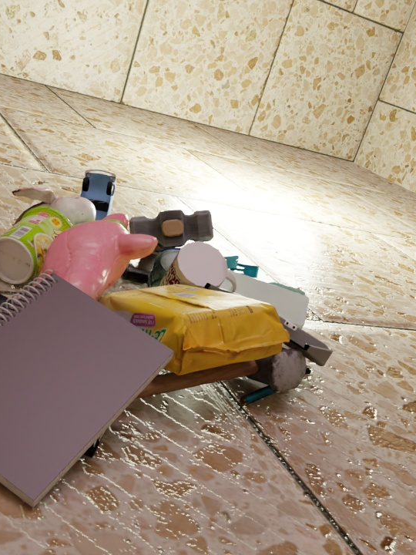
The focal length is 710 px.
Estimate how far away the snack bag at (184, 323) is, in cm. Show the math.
Edges: (101, 299), (288, 339)
Real span ≈ 23.5 cm
Span in the image = √((288 - 101)² + (339 - 299)²) = 191 px
Distance = focal length · real span / span in the image = 710 · 23.5 / 191 = 87.4 cm
